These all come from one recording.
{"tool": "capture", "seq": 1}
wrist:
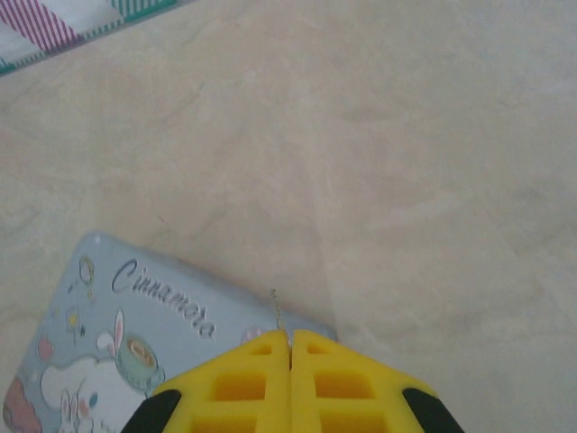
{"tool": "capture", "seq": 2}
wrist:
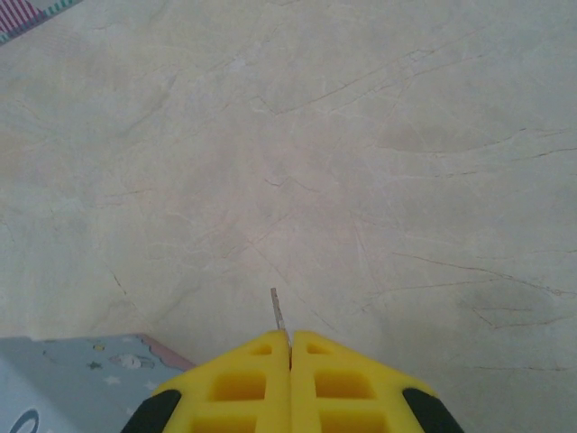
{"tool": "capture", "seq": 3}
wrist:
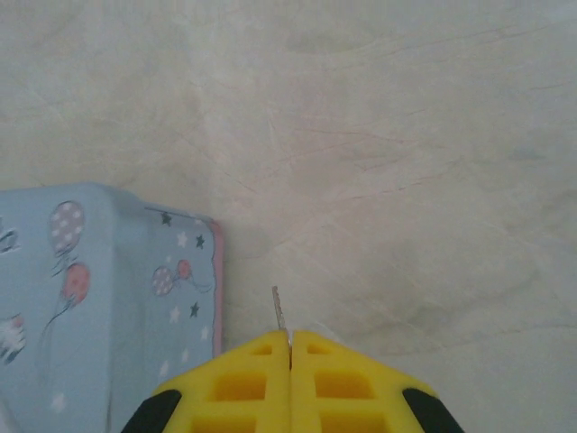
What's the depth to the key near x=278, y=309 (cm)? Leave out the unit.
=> 17.9
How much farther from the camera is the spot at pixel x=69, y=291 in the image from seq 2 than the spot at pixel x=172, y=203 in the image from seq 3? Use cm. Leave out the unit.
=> 4.0
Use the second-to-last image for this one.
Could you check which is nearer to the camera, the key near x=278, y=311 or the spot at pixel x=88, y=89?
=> key near x=278, y=311
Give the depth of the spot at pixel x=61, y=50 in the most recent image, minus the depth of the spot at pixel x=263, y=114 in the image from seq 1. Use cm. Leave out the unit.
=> -5.7
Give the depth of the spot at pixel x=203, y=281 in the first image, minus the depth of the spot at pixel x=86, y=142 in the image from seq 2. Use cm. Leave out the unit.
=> -9.1
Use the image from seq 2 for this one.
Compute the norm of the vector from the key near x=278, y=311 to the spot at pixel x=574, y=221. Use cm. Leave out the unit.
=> 11.5
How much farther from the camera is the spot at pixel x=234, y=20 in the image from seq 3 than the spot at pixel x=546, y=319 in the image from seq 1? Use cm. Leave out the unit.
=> 3.1
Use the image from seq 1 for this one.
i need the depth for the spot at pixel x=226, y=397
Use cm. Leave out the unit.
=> 7.3
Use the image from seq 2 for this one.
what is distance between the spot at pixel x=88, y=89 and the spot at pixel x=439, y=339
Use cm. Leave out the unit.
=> 31.6
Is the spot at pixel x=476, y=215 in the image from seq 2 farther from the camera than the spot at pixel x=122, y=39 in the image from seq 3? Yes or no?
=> no
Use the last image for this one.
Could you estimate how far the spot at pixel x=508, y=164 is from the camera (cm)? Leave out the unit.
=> 16.1
